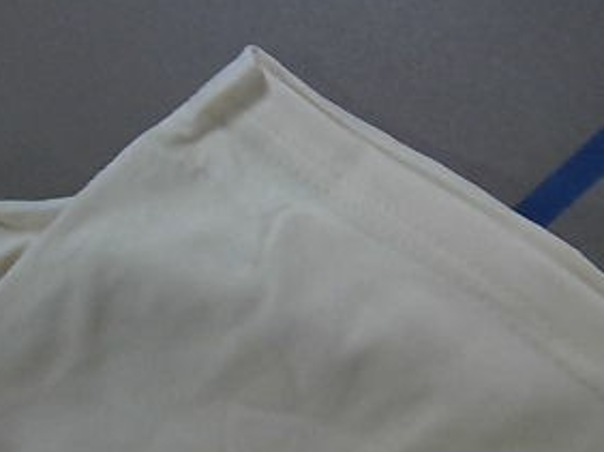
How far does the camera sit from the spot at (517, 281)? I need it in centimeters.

About 26.1cm

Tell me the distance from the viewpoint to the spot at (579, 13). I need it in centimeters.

About 28.0cm

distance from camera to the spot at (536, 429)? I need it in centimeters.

About 25.3cm

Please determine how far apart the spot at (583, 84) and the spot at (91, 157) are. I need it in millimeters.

About 146mm

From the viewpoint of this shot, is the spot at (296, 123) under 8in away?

Nope

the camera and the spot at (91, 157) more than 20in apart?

Nope

